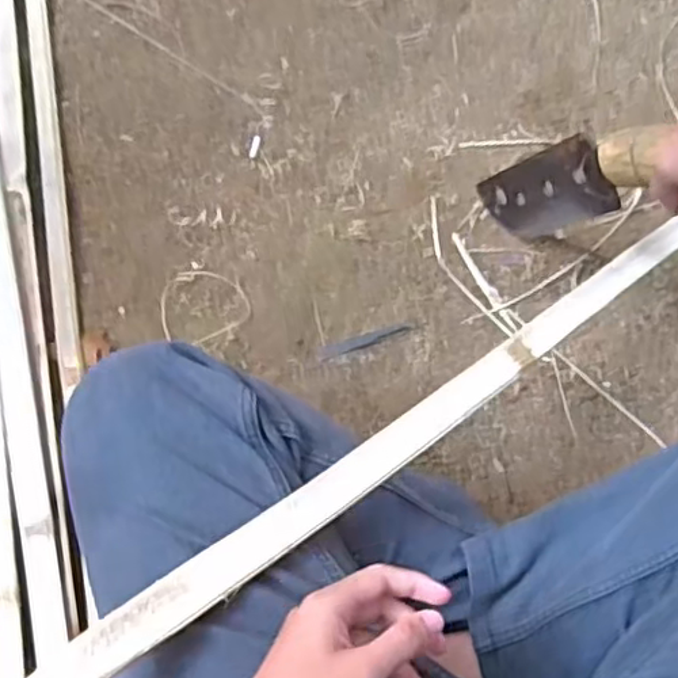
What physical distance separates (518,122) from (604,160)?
285 mm

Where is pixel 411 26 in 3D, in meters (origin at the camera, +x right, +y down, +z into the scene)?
(0.085, -0.343, 0.950)

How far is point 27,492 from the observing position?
790 mm

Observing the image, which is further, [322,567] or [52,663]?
[322,567]

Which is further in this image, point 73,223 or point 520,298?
point 73,223

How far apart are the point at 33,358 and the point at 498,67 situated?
58.0 centimetres

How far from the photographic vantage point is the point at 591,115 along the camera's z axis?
0.871 m

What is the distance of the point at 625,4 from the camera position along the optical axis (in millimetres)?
926

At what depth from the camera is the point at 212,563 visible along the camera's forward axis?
503mm

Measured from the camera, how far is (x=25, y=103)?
96.4cm

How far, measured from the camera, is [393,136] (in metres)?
0.906

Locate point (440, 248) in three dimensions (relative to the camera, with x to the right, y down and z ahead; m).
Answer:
(0.107, -0.090, 0.847)

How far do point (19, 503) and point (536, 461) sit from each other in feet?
1.640

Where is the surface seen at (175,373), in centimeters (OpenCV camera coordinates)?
(-11.3, 2.7, 57.6)

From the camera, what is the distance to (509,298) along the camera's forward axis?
32.15 inches

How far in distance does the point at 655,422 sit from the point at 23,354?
0.633 m

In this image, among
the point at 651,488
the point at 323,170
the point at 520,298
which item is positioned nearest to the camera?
the point at 651,488

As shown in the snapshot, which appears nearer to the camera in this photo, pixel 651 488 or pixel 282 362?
pixel 651 488

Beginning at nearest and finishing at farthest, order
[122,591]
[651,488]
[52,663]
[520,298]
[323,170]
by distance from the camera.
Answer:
[52,663]
[122,591]
[651,488]
[520,298]
[323,170]

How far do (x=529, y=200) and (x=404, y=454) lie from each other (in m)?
0.317

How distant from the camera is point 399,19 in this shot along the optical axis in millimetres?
956

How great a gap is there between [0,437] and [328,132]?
46.7 cm

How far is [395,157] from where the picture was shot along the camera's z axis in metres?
0.896
